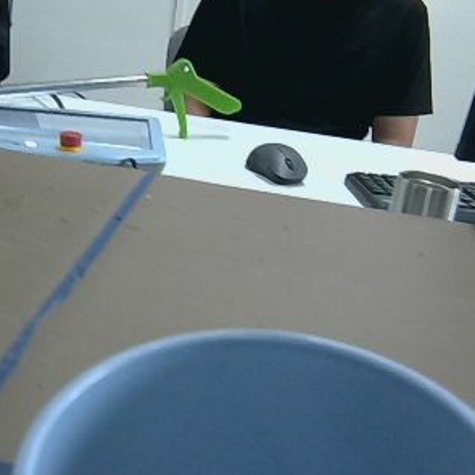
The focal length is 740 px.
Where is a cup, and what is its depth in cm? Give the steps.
Location: (422, 194)
Opposite edges: (393, 188), (458, 201)
Span in the image = √((458 - 393)² + (201 - 188)²) = 66 px
True span ≈ 6.9 cm
Depth = focal length · true span / span in the image = 740 · 6.9 / 66 = 77.4 cm
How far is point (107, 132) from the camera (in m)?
1.065
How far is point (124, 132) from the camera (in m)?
1.074
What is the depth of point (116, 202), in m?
0.674
